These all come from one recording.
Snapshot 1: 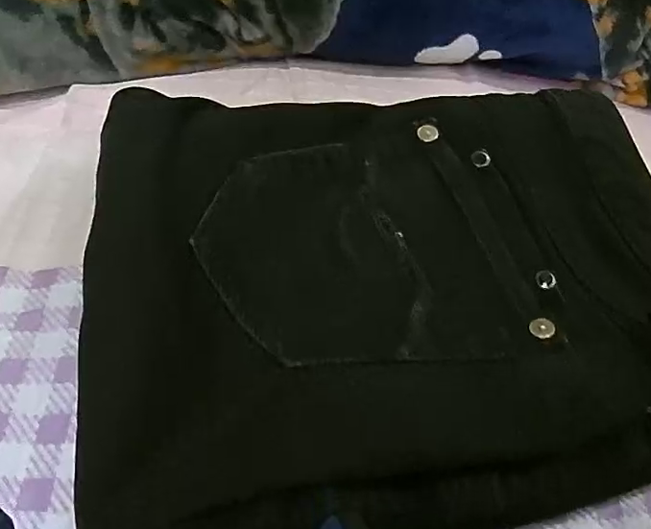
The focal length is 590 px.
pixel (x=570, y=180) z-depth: 0.25 m
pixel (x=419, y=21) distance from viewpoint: 0.40 m
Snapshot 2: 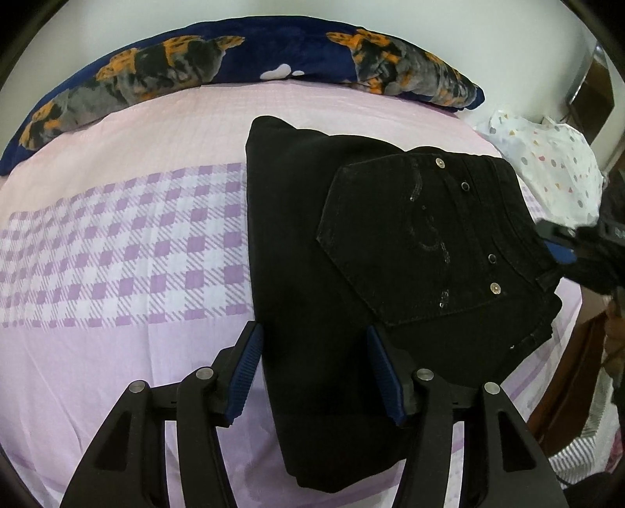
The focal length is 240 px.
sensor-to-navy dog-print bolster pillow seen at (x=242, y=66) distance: 0.26 m
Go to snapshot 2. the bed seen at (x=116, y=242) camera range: 0.13 m
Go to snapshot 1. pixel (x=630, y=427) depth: 0.18 m
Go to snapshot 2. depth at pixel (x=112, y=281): 0.12 m
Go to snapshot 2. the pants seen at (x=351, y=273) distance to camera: 0.13 m
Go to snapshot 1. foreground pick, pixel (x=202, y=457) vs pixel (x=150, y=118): Pixel (x=202, y=457)
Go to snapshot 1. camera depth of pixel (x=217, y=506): 0.16 m
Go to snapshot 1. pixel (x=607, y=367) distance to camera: 0.19 m
